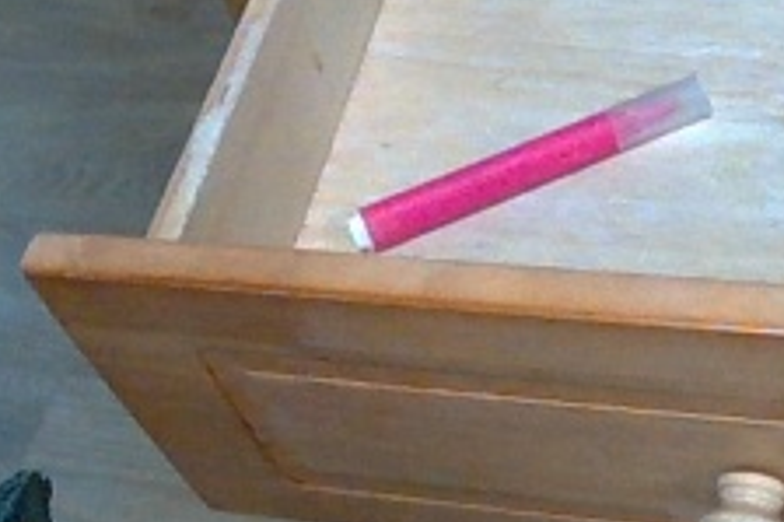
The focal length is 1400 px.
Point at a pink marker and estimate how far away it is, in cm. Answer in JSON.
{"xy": [523, 169], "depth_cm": 47.3}
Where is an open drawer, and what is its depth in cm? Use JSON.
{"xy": [768, 429], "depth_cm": 33.8}
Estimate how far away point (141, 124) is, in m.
0.969
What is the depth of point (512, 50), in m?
0.516
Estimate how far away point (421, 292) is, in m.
0.329
